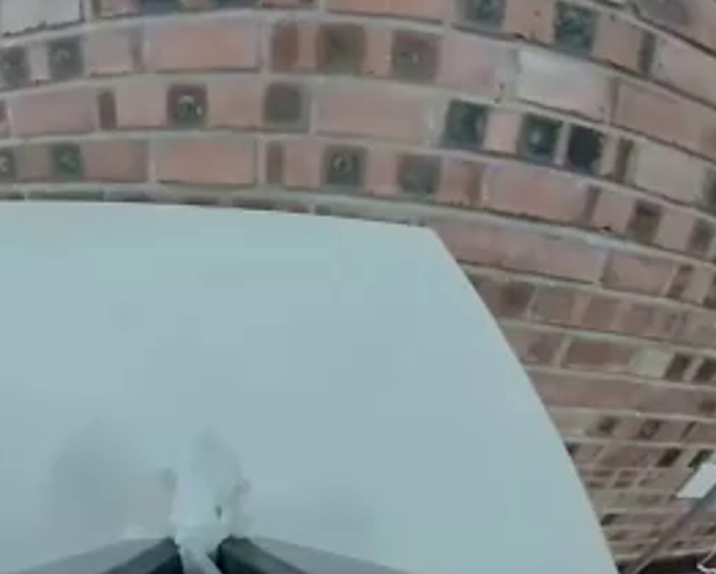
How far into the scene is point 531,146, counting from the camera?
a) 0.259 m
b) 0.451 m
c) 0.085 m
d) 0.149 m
b

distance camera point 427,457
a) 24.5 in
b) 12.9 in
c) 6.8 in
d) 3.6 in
c

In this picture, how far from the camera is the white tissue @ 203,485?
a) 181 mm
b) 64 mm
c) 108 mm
c

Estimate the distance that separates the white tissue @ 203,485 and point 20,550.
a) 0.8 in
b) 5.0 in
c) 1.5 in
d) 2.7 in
d

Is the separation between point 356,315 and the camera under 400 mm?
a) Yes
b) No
a

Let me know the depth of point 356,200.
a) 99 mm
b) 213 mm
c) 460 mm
c

